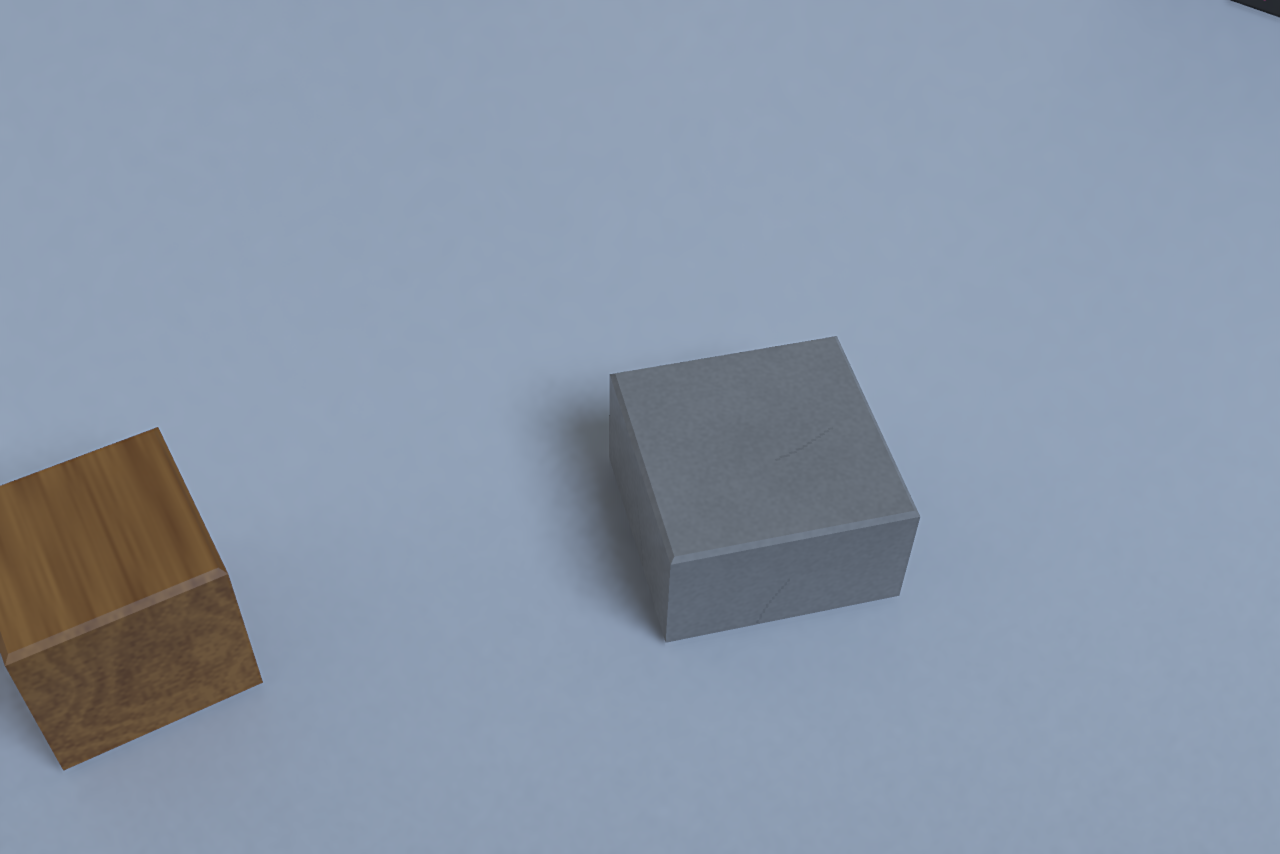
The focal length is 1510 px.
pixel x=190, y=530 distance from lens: 7 in.
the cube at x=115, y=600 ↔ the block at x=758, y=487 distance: 3 in.
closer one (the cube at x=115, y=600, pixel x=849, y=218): The cube at x=115, y=600.
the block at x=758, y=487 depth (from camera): 8 in.
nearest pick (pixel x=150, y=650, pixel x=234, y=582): Pixel x=150, y=650.
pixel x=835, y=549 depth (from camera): 8 in.
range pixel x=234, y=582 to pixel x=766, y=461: 3 in.
